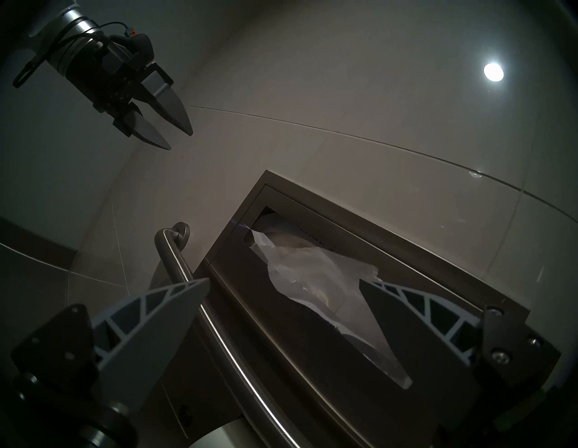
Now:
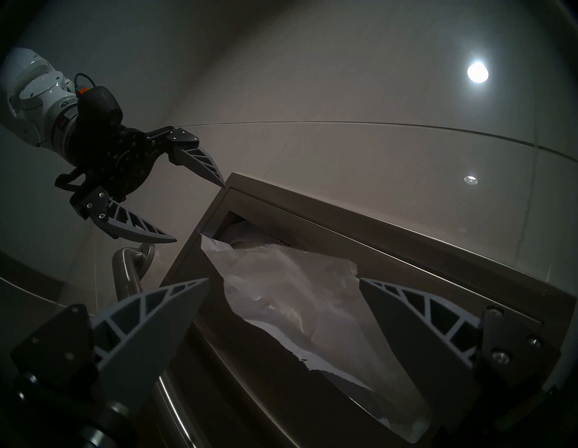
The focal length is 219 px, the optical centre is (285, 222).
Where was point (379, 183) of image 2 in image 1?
[395, 202]
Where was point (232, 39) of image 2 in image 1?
[251, 15]
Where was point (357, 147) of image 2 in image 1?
[380, 167]
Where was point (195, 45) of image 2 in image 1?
[214, 20]
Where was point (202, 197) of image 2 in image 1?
[235, 187]
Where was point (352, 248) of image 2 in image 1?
[371, 251]
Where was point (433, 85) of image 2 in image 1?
[449, 120]
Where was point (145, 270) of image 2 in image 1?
[181, 248]
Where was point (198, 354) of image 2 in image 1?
[242, 321]
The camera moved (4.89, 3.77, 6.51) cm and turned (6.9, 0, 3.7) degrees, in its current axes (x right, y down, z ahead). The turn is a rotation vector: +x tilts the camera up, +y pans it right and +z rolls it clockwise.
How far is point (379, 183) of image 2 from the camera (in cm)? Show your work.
In image 1: (395, 202)
Lens distortion: small
With the camera's turn undone = (395, 202) rotated by (-6.9, 0, -3.7) degrees = (394, 221)
Disparity in y = 221 - 183 = 38 px
Pixels from centre = 221 - 222 = -1 px
Depth = (focal length * move down - pixels from centre * move ahead) / disparity = (219 * 3.77 - (-1) * 6.51) / 38 = (825.63 - (-6.51)) / 38 = 832.14 / 38 = 21.9 cm
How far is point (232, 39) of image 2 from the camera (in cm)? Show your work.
In image 1: (251, 15)
Lens distortion: too large to triangulate
Estimated depth ~ 115.4 cm
